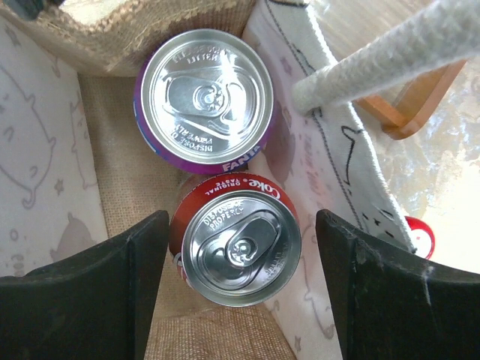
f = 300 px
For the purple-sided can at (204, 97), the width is 58 millimeters.
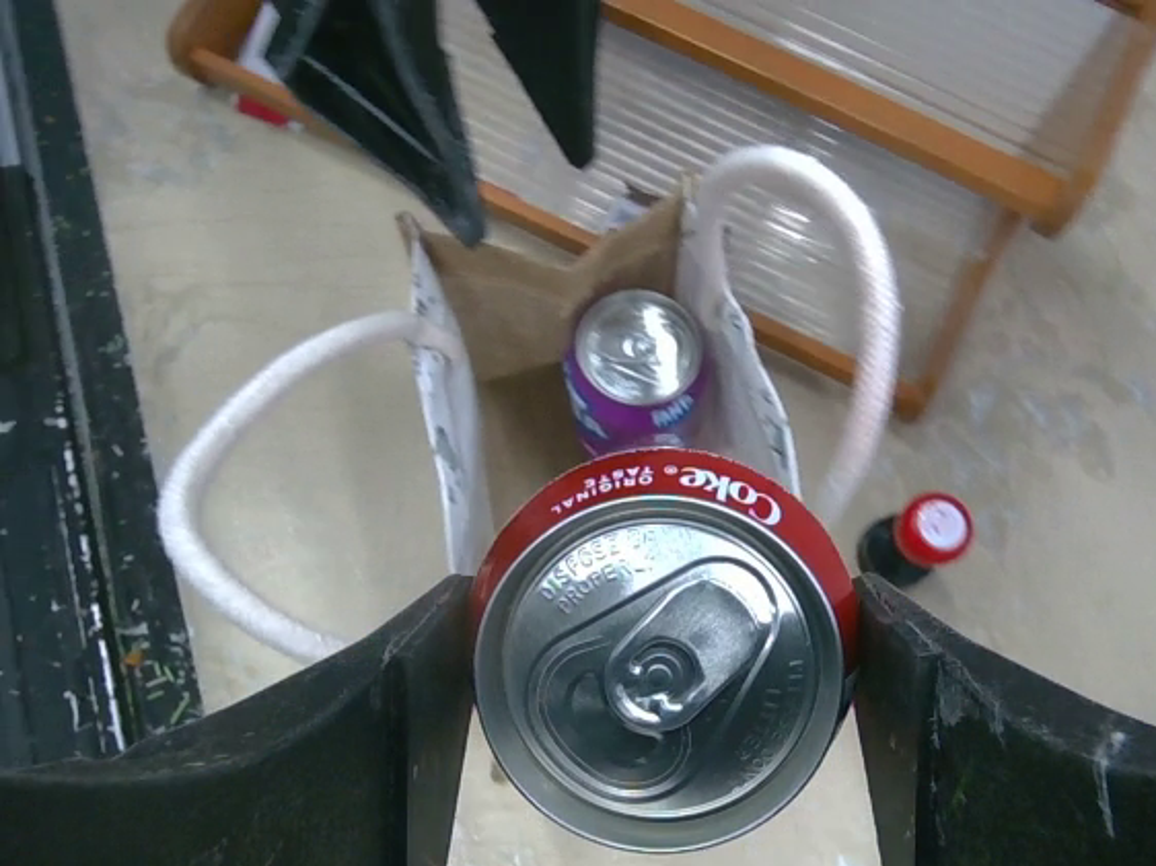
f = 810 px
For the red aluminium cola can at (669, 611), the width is 56 millimeters.
